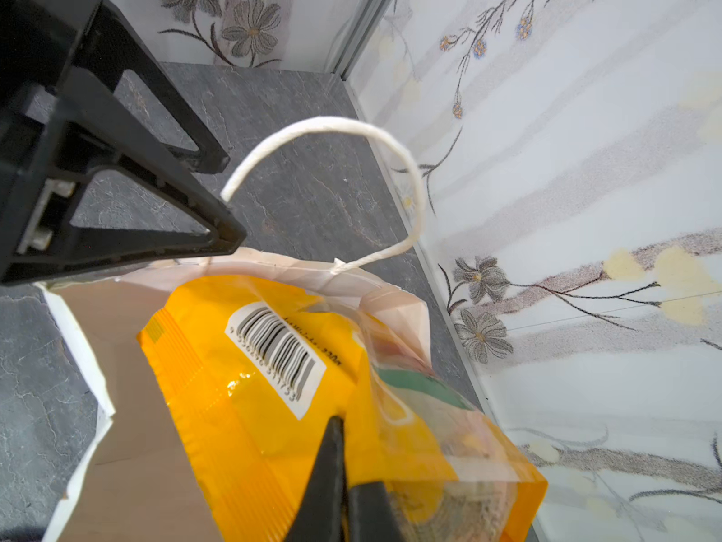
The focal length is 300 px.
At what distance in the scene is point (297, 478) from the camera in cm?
8.8

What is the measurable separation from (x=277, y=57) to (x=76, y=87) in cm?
61.7

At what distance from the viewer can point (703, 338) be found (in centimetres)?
38.1

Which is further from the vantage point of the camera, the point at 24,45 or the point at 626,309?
the point at 626,309

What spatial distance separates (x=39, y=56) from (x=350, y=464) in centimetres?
14.6

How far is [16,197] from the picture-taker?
0.078 metres

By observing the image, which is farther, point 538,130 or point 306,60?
point 306,60

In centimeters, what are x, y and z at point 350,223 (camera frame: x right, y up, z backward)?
(-1.8, 8.0, -54.5)

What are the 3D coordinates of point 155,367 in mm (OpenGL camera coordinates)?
(-82, -36, -119)

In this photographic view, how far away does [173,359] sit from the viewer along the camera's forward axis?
0.384ft

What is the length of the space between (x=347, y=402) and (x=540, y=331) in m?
0.516

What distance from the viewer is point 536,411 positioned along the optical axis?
55.7 cm

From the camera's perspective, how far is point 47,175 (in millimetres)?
79

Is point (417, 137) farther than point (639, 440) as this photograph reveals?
Yes

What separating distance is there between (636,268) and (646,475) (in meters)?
0.284

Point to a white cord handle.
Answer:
[368, 132]

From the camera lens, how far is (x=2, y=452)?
0.880 feet

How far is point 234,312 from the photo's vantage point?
12.2cm
